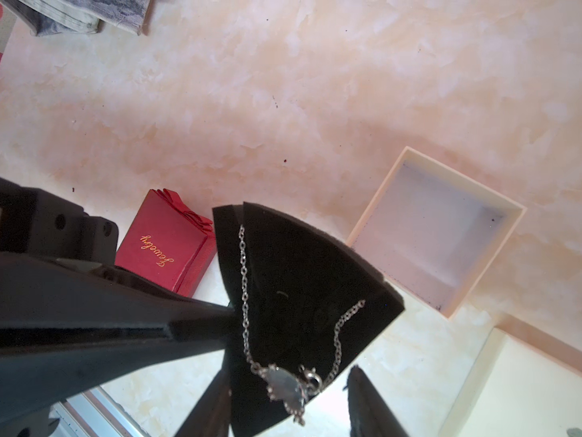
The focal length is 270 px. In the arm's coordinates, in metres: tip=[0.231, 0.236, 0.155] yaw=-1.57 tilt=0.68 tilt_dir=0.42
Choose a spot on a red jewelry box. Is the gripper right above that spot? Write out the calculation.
Red jewelry box: at (166, 251)
Going straight down, the gripper lands at: (292, 380)
Offset right in the picture ≈ -0.154 m
Offset up in the picture ≈ 0.056 m
Picture right, in the arm's axes = (cos(yaw), sin(yaw)) = (cos(-1.57), sin(-1.57)) = (0.001, -1.000)
Picture up, in the arm's axes = (-sin(yaw), cos(yaw)) = (1.000, 0.001)
Move = offset right · picture right + offset up · picture up = -0.154 · (0.001, -1.000) + 0.056 · (1.000, 0.001) = (0.056, 0.154) m
Target = tip + move = (0.231, 0.236) + (0.056, 0.154) = (0.287, 0.390) m
Length of the move = √(0.056² + 0.154²) = 0.164 m
Lined up (within 0.02 m)? 0.164 ≥ 0.02, so no
